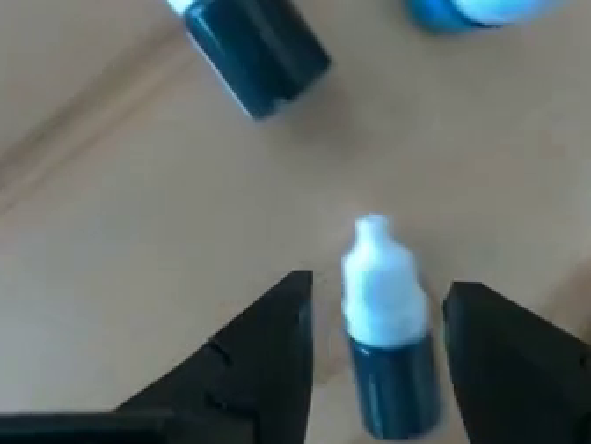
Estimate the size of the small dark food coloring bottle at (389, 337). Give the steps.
Physical span ≈ 4.3 cm
Opposite edges: (372, 215), (404, 439)
Apparent span = √((404 - 372)² + (439 - 215)²) = 226 px
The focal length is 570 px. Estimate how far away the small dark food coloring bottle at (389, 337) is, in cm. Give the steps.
Depth = focal length · physical span / apparent span = 570 · 4.3 / 226 = 10.8 cm
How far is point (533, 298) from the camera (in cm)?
12.1
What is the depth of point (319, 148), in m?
0.10
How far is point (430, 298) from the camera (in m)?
0.12
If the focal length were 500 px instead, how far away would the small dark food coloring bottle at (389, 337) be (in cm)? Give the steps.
Depth = focal length · physical span / apparent span = 500 · 4.3 / 226 = 9.5 cm
